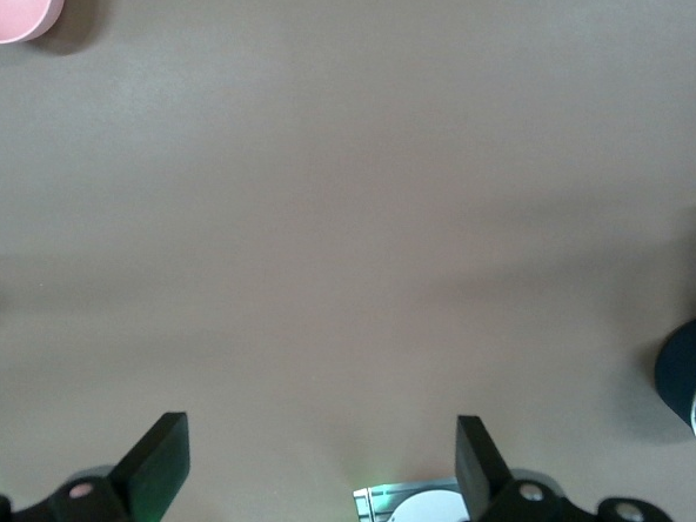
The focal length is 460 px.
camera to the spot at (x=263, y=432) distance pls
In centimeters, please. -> ~65.0 cm
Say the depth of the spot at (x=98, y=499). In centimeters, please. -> ~10.4 cm
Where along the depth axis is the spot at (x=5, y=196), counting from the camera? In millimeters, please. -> ~555 mm
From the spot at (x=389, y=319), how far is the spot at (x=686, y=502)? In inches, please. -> ~21.5 in
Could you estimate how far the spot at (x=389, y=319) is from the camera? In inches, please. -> ~23.3 in
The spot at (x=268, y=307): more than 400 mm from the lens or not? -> yes
